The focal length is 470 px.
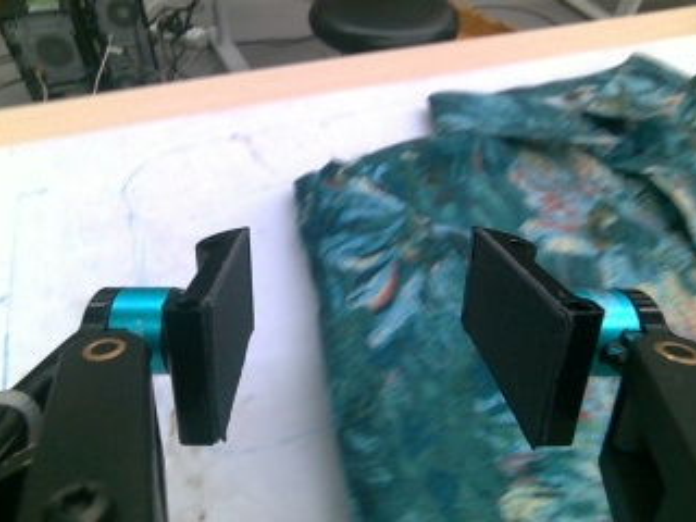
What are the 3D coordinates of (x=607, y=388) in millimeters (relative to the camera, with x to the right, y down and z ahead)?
(98, 48, 184)

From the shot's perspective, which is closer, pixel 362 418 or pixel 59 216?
pixel 362 418

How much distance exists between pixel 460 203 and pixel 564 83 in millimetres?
152

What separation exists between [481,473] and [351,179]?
0.121m

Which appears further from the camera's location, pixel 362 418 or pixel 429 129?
pixel 429 129

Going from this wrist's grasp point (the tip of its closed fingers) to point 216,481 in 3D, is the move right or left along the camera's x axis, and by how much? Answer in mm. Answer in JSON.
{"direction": "left", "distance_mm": 45}

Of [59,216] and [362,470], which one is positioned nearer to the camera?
[362,470]

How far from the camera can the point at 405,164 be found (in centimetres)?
24.3

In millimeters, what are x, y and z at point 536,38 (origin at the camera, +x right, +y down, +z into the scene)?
(164, -195, 422)

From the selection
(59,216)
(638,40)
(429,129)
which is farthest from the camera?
(638,40)

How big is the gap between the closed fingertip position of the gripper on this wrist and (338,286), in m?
0.064

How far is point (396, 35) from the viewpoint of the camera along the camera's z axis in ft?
2.992

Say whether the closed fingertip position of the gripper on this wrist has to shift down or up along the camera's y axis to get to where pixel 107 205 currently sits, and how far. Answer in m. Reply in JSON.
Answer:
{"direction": "up", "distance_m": 0.035}

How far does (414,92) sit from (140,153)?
7.03 inches

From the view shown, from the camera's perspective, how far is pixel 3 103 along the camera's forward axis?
1432 mm

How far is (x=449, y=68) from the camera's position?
36.8cm

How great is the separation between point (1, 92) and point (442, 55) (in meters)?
1.673

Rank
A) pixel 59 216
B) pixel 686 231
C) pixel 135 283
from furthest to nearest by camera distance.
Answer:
pixel 686 231
pixel 59 216
pixel 135 283

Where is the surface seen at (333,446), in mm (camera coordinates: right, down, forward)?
(-5, 64, 162)

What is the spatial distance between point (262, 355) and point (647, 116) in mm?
256

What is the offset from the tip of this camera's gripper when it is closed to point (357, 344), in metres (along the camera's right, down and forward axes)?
(0.001, 0.022, 0.054)

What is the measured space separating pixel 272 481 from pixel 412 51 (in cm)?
35.6

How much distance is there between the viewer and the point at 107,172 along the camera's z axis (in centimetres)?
24.4

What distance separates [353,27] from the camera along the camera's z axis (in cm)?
91.1

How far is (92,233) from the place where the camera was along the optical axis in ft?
0.706

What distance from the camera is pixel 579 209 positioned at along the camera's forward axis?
24.9 cm

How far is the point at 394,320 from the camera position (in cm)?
18.1
